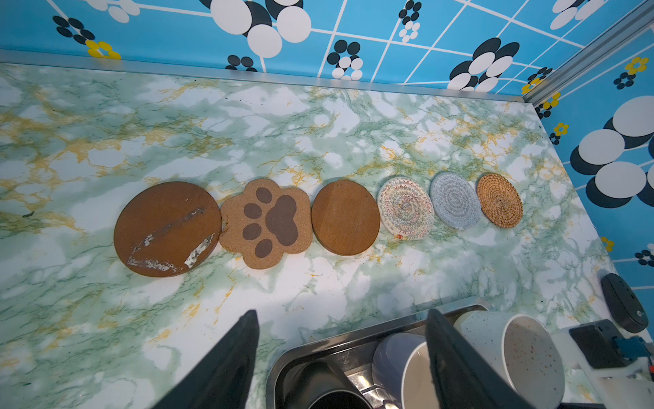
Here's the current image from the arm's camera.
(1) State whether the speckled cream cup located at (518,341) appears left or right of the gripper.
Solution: Right.
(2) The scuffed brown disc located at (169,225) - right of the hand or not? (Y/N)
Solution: N.
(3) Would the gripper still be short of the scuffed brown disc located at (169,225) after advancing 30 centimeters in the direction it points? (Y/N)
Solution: N.
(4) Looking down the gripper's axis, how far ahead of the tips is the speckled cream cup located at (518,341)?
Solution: About 12.6 centimeters.
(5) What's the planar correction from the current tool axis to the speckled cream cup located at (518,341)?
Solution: 24.3 centimeters right, then 21.9 centimeters down.
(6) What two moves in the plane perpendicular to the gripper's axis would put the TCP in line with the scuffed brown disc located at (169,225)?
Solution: 20.9 centimeters left, then 7.4 centimeters down.
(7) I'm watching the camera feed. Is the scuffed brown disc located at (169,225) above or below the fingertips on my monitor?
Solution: Above.
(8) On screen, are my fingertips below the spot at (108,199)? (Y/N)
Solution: Y.
